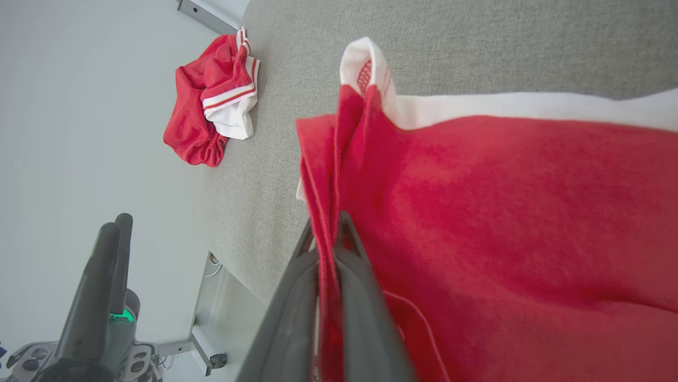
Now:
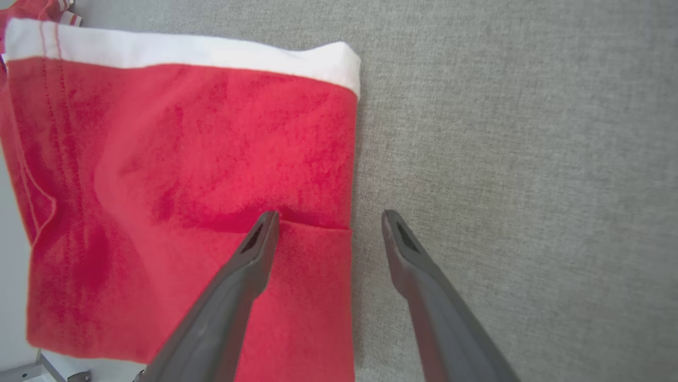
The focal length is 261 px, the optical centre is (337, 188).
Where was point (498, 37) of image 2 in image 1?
out of view
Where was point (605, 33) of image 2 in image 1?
out of view
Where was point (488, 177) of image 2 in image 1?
out of view
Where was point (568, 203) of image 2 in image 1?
out of view
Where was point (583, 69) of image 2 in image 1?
out of view
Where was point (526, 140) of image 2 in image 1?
out of view
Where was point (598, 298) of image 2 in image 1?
out of view
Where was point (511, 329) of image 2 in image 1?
out of view
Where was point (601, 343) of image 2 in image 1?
out of view
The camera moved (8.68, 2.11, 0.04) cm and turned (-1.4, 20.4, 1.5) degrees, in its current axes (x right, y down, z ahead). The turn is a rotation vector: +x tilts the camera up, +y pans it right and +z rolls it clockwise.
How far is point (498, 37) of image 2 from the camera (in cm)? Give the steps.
Match in image 1: out of view, so can't triangulate
Depth by eye ≈ 10.5 cm
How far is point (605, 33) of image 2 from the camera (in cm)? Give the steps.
Match in image 1: out of view, so can't triangulate
Depth by eye ≈ 9.1 cm
